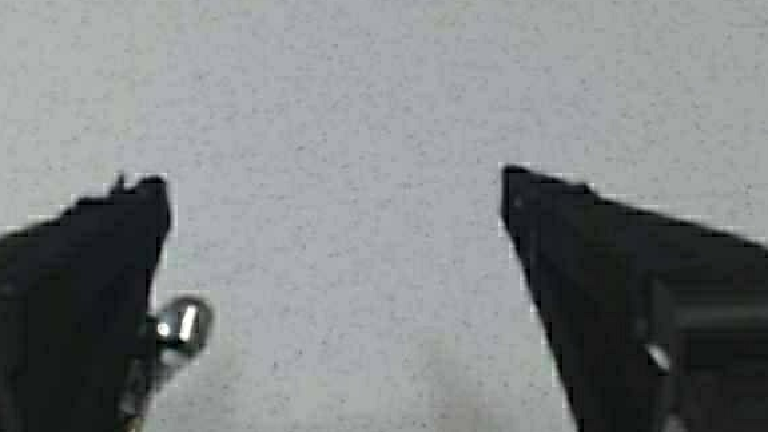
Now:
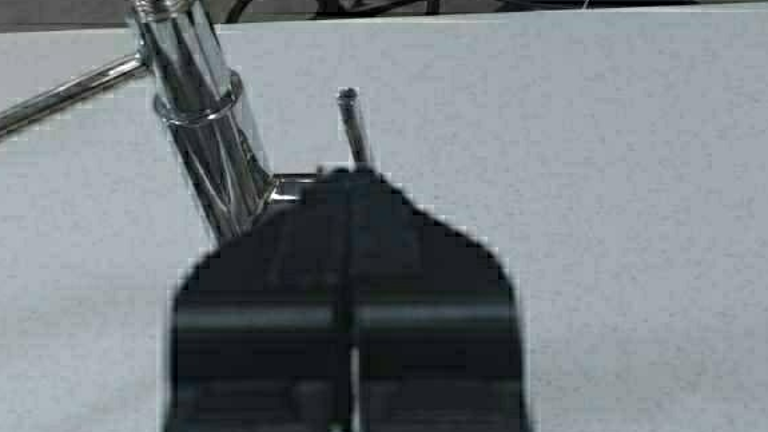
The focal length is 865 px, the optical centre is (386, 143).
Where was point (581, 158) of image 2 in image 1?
[423, 104]
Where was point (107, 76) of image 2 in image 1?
out of view
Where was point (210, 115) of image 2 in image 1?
out of view
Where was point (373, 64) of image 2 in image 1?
out of view
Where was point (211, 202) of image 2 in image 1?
out of view
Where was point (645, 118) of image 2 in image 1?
[516, 41]
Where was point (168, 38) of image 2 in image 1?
out of view
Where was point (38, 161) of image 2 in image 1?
out of view
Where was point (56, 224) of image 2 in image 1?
out of view
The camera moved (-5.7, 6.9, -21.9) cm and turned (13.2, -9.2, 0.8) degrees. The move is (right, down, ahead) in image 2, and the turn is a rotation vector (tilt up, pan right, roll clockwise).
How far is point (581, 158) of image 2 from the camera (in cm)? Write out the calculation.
Same point in image 1: (423, 104)
Lens distortion: small
With the camera's turn undone = (423, 104) rotated by (-13.2, 9.2, -0.8) degrees = (568, 305)
Parallax in y = 305 - 158 = 147 px
Pixels from centre = 305 - 143 = 162 px
Depth = (focal length * move down - pixels from centre * move ahead) / parallax = (865 * 6.9 - 162 * (-21.9)) / 147 = (5968.5 - (-3547.8)) / 147 = 9516.3 / 147 = 64.7 cm
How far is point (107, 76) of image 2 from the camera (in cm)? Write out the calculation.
Same point in image 1: out of view, so can't triangulate
Depth ~ 34.7 cm
